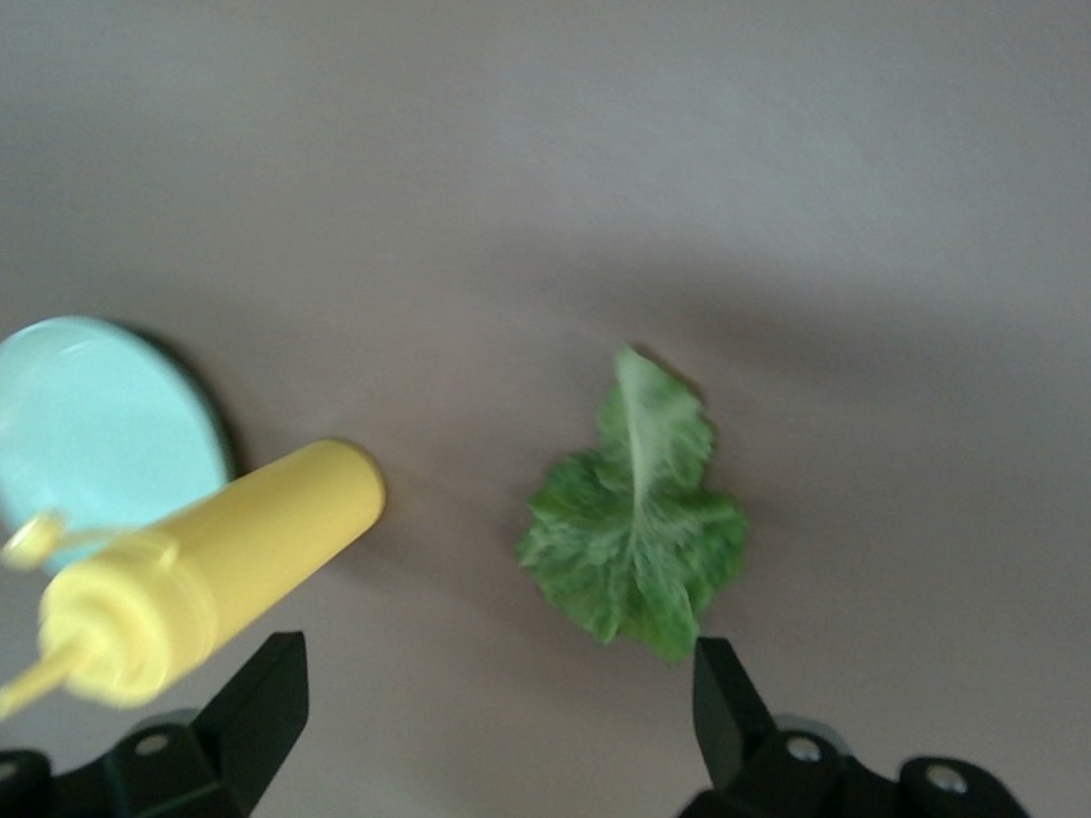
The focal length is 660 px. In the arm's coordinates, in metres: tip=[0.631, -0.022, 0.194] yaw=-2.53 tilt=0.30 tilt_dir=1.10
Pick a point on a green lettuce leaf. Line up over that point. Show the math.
Green lettuce leaf: pixel (631, 546)
Where the gripper would land: (619, 440)
Offset right in the picture ≈ 0.007 m
Offset up in the picture ≈ -0.058 m
Picture right, in the arm's axes = (cos(yaw), sin(yaw)) = (cos(-2.53), sin(-2.53)) = (-0.819, -0.574)
Picture up, in the arm's axes = (-sin(yaw), cos(yaw)) = (0.574, -0.819)
Move = offset right × picture right + offset up × picture up = 0.007 × (-0.819, -0.574) + (-0.058) × (0.574, -0.819) = (-0.039, 0.043) m
New position = tip + move = (0.631, -0.022) + (-0.039, 0.043) = (0.592, 0.021) m
Length of the move = √((-0.039)² + 0.043²) = 0.058 m
Lined up before moving (within 0.02 m)? 0.058 ≥ 0.02, so no
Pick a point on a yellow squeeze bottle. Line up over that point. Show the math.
Yellow squeeze bottle: pixel (133, 614)
Where the gripper would land: (619, 440)
Offset right in the picture ≈ -0.165 m
Offset up in the picture ≈ -0.038 m
Picture right, in the arm's axes = (cos(yaw), sin(yaw)) = (cos(-2.53), sin(-2.53)) = (-0.819, -0.574)
Picture up, in the arm's axes = (-sin(yaw), cos(yaw)) = (0.574, -0.819)
Move = offset right × picture right + offset up × picture up = -0.165 × (-0.819, -0.574) + (-0.038) × (0.574, -0.819) = (0.113, 0.126) m
New position = tip + move = (0.631, -0.022) + (0.113, 0.126) = (0.744, 0.104) m
Length of the move = √(0.113² + 0.126²) = 0.169 m
Lined up before moving (within 0.02 m)? 0.169 ≥ 0.02, so no
